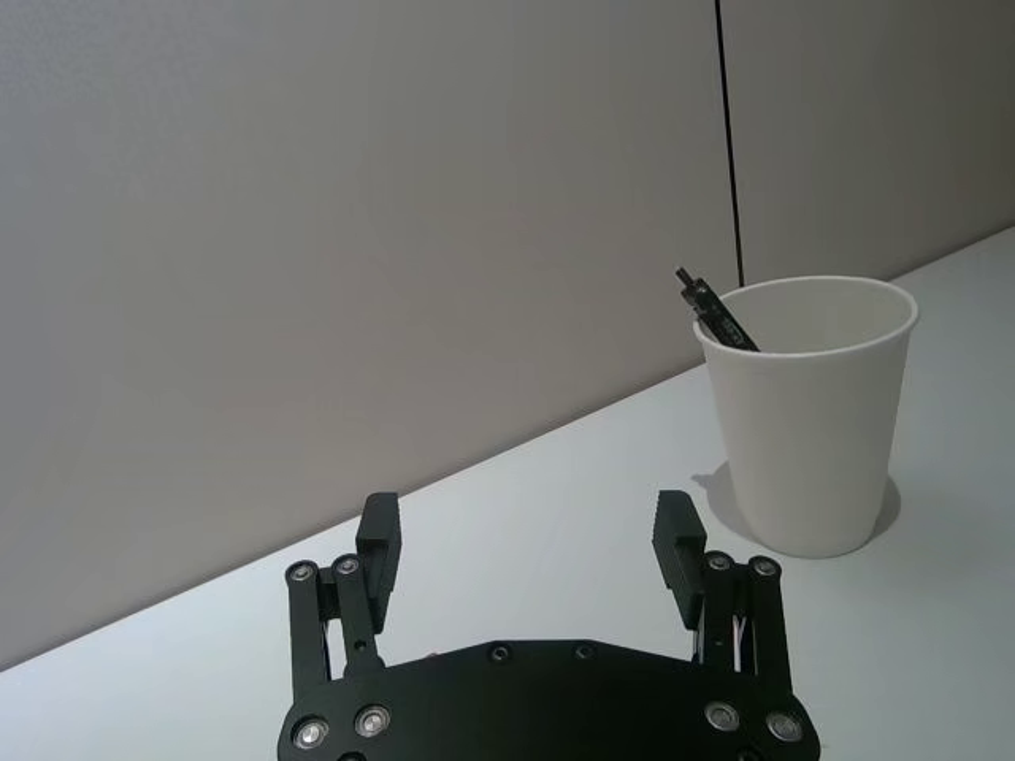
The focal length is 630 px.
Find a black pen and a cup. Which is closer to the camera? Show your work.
Black pen: at (703, 300), depth ≈ 27.7 cm
Cup: at (809, 403), depth ≈ 24.5 cm
Comparison: 24.5 < 27.7
Closer to the camera: cup
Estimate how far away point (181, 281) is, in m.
0.332
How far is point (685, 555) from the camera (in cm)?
15.5
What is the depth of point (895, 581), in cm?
26.9
